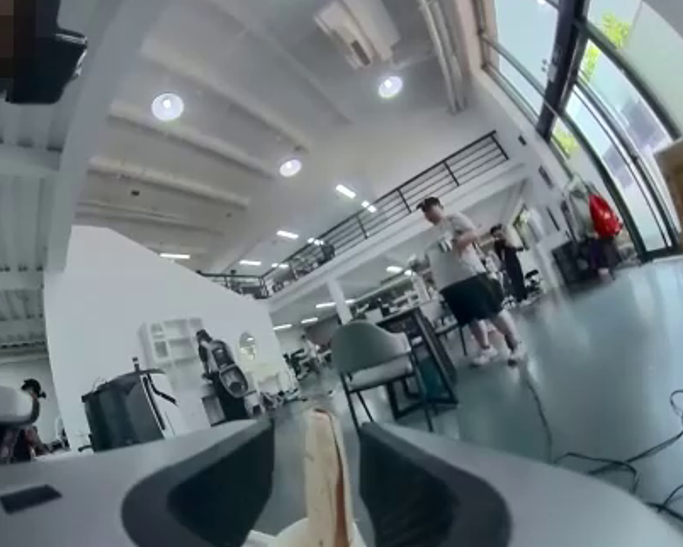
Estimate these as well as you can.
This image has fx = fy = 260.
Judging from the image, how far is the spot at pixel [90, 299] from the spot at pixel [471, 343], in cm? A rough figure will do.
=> 514 centimeters
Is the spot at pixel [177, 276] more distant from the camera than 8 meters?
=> no
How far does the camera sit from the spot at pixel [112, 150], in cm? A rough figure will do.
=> 451 centimeters
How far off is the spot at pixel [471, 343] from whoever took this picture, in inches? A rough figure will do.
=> 121 inches
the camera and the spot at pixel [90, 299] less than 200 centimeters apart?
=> no
